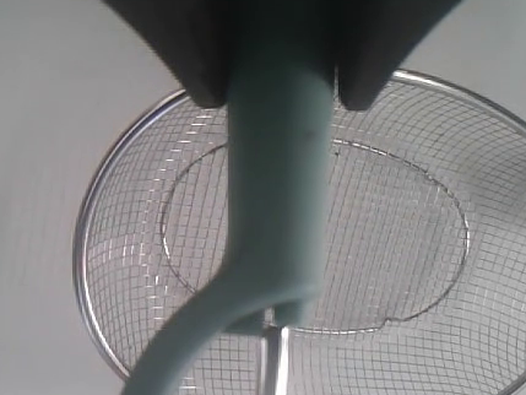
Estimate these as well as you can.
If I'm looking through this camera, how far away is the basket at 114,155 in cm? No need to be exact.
27

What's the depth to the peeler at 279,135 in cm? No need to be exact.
10

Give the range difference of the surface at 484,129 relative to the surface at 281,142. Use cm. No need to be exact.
26

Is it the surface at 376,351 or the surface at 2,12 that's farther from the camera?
surface at 376,351

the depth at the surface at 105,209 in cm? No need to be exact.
30

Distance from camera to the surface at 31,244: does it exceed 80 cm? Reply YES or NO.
NO.

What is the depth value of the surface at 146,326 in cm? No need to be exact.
33

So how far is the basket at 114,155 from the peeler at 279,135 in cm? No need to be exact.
19

